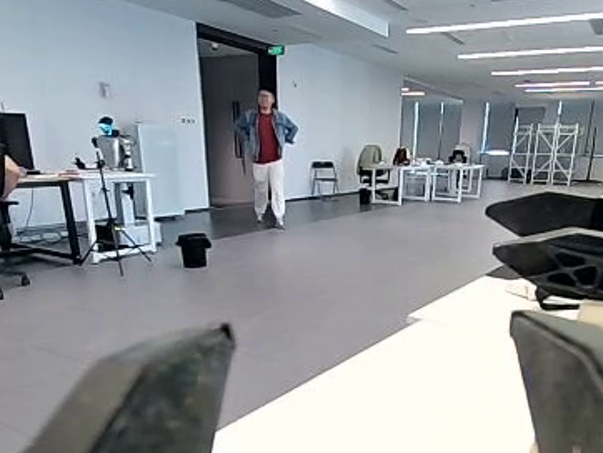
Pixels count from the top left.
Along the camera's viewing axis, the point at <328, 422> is 52.5 centimetres out.
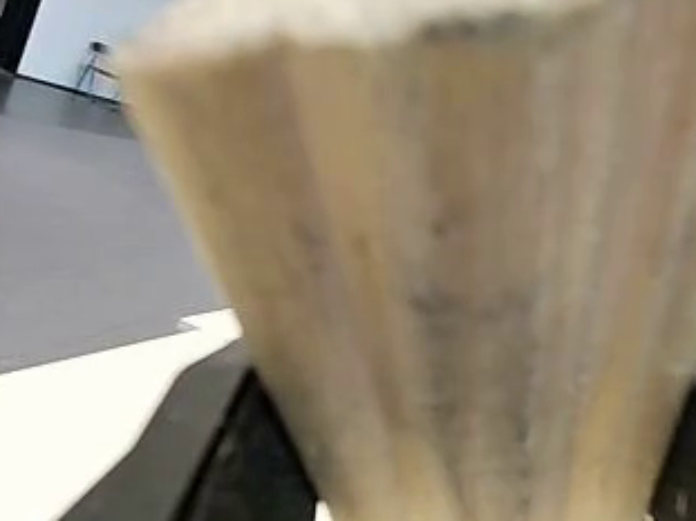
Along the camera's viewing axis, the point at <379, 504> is 7.6 centimetres out.
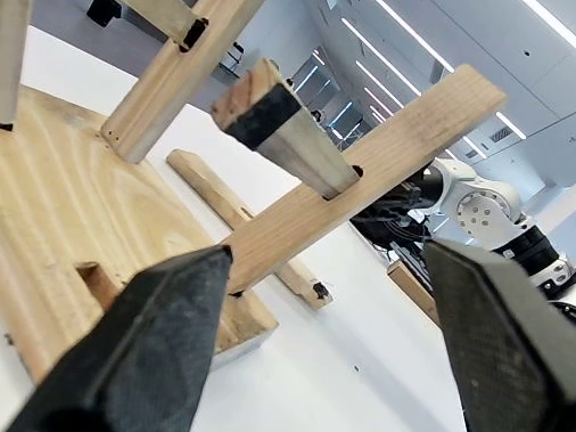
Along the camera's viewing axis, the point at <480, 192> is 36.0 centimetres out.
